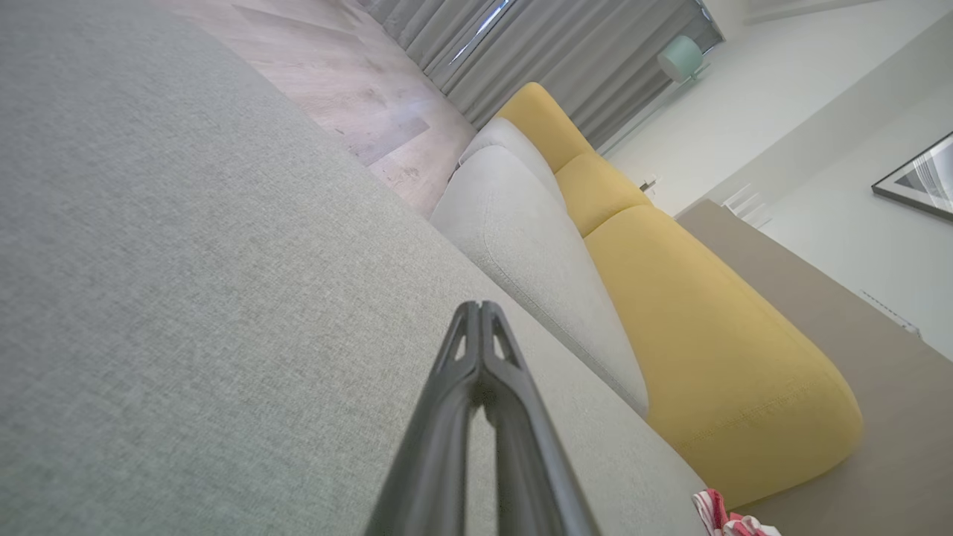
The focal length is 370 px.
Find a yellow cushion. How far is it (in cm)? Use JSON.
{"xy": [753, 404], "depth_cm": 70.1}
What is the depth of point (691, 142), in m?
2.194
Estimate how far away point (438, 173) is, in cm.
177.0
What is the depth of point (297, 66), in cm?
130.9
